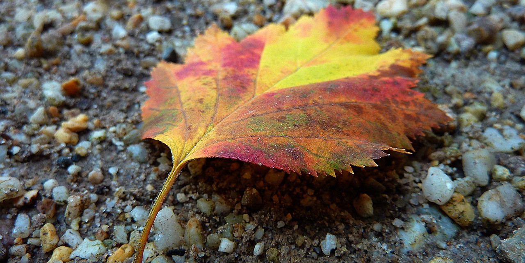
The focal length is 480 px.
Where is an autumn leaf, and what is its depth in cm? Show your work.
Position in the image: (288, 99)
Edge pixels: (142, 114), (414, 84)
Apparent span = √((414 − 142)² + (114 − 84)²) = 274 px
True span ≈ 4.7 cm
Distance from the camera = focal length × true span ÷ apparent span = 480 × 4.7 ÷ 274 = 8.2 cm
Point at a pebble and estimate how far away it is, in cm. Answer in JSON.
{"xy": [167, 230], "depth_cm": 7.7}
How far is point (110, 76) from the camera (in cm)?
10.2
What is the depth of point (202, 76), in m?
0.088
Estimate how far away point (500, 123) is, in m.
0.091
